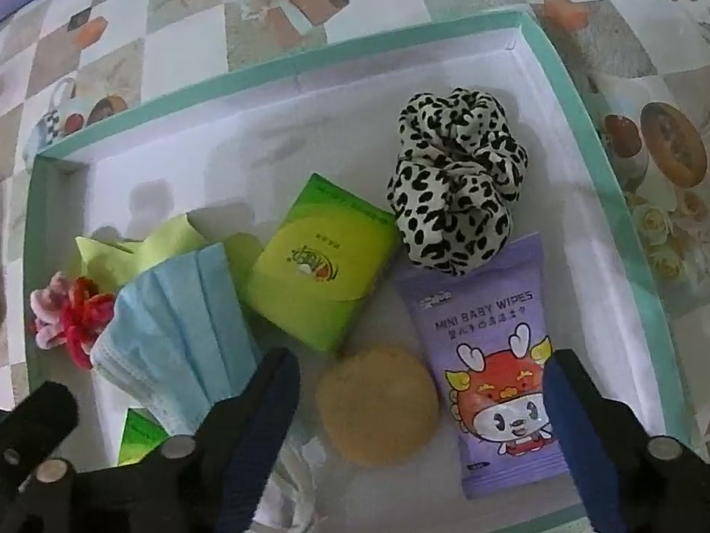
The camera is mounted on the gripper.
Suppose the green tissue pack @ (322, 264) gets carried past the blue face mask to its far side. Would it go left or right across the image?
left

Reading the picture like a line of English text, which of the purple wipes pack @ (481, 325) or the blue face mask would you reach last?
the purple wipes pack

Would taping a card over the right half of the image leave the purple wipes pack @ (481, 325) mostly uncovered?
no

